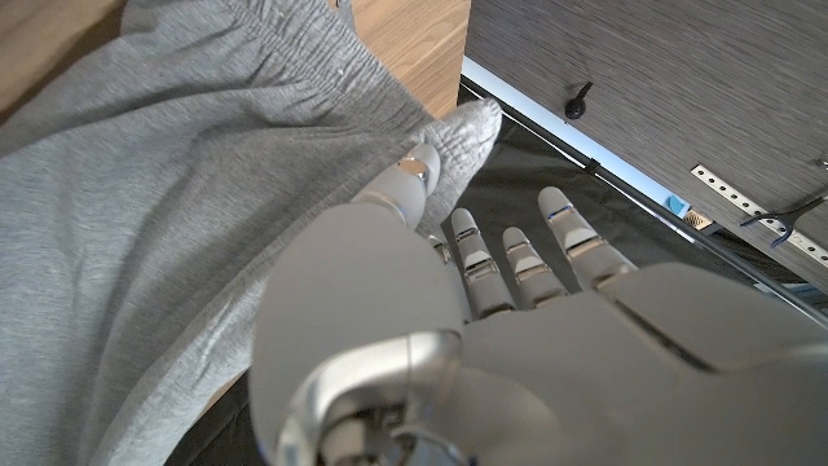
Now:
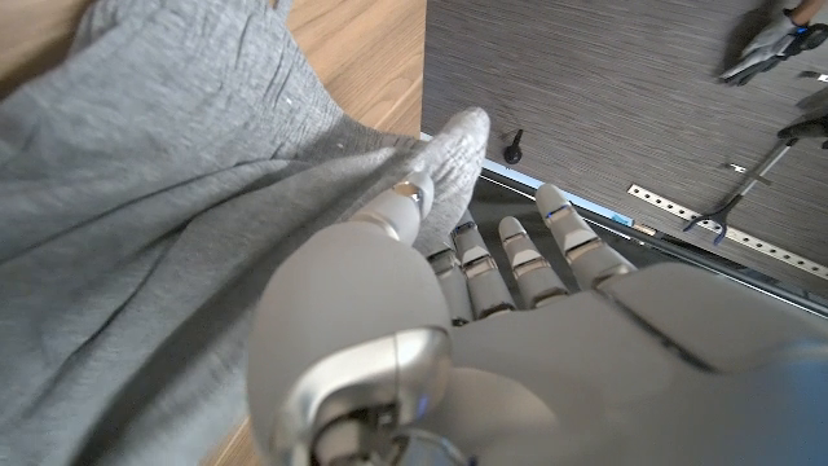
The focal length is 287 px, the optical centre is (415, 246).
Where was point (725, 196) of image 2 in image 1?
[804, 196]
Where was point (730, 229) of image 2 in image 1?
[796, 234]
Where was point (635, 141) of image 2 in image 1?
[717, 116]
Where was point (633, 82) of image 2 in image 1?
[736, 44]
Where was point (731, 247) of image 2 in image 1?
[790, 254]
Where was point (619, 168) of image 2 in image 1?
[688, 144]
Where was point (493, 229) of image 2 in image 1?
[517, 175]
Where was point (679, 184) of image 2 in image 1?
[754, 174]
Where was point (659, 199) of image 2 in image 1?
[723, 187]
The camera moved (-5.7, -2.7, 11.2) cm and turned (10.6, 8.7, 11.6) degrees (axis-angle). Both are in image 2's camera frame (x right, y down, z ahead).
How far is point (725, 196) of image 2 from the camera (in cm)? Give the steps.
Same point in image 1: (804, 196)
Lens distortion: small
Without the rotation = (804, 196) rotated by (-10.6, -8.7, -11.6) degrees = (682, 194)
Disparity in x = 682 - 725 = -43 px
Pixels from centre = 682 - 415 = 267 px
Depth = (focal length * move right - pixels from centre * move ahead) / disparity = (287 * (-5.7) - 267 * 11.2) / (-43) = (-1635.9 - 2990.4) / (-43) = -4626.3 / (-43) = 107.6 cm
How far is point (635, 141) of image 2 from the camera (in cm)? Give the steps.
Same point in image 1: (717, 116)
Lens distortion: small, but non-square pixels can throw off triangulation
Estimated depth: about 113.9 cm
